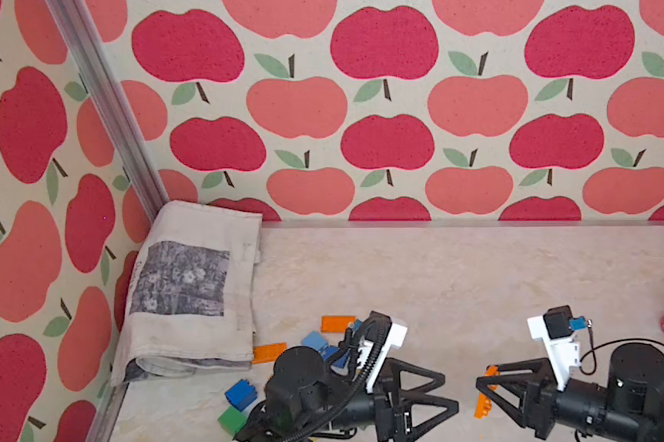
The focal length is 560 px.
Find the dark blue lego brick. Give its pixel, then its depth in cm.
(239, 396), 95.2 cm
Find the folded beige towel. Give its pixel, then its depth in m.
(189, 308), 1.021 m
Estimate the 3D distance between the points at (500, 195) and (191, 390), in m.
0.731
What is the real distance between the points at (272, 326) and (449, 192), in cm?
47.0
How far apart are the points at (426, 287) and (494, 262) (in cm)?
15.8
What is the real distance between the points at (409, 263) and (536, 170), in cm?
33.1
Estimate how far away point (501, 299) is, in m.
1.115
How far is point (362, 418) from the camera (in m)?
0.687
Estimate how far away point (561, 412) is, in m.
0.652
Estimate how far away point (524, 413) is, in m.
0.668
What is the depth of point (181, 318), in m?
1.014
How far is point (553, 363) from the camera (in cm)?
65.0
